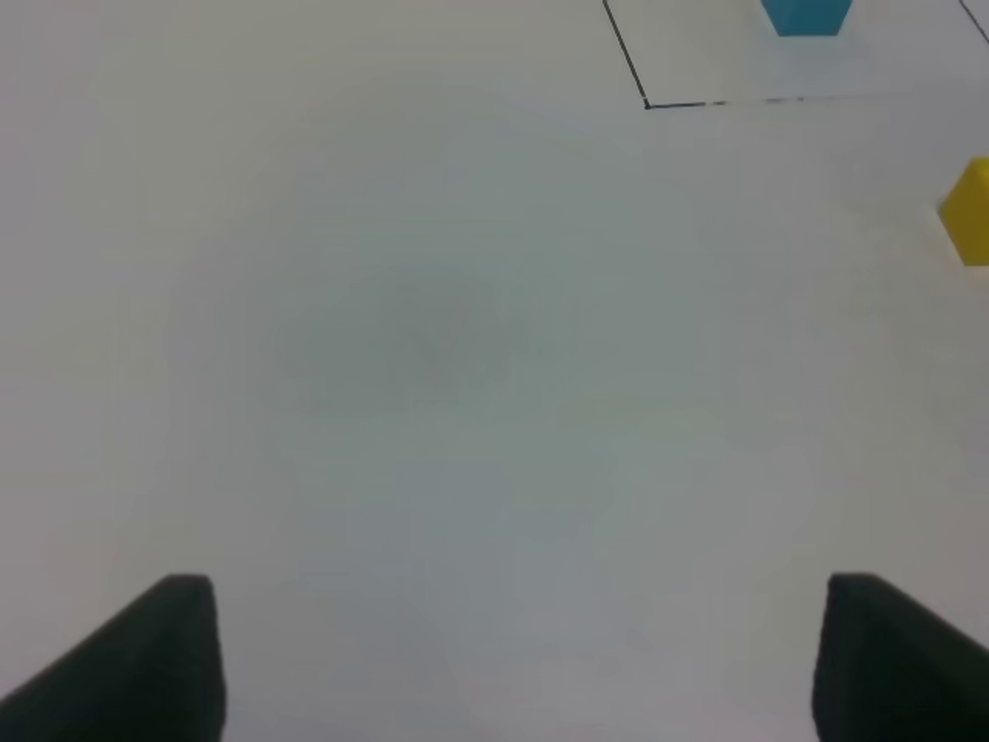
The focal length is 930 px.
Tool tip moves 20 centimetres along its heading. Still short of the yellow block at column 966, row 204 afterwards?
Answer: yep
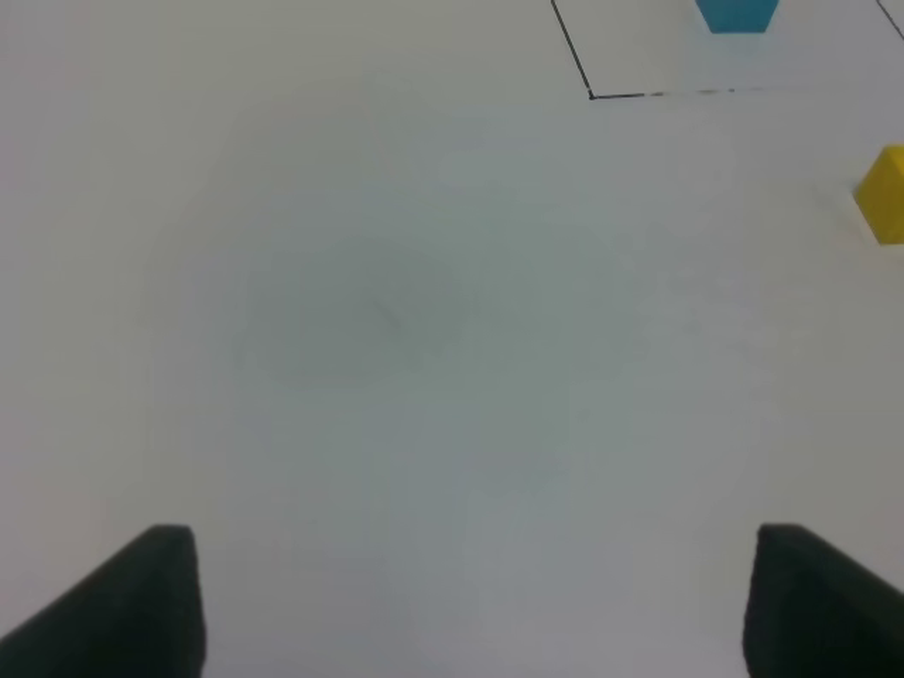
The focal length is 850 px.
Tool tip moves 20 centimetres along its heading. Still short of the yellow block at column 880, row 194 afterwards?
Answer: yep
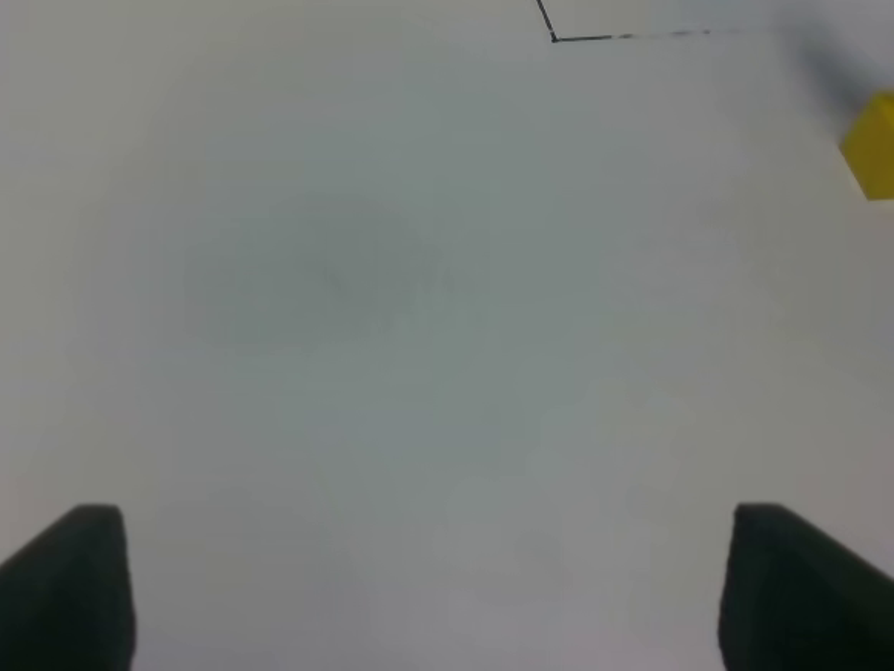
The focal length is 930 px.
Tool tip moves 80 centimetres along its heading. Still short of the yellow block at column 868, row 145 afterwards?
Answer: nope
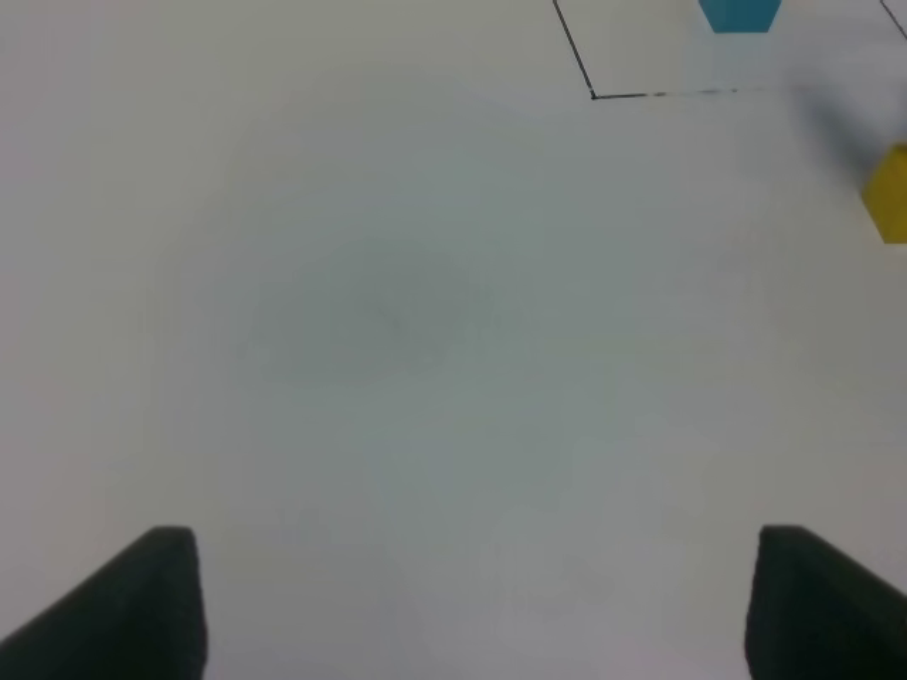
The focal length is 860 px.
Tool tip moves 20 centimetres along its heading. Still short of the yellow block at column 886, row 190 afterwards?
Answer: yep
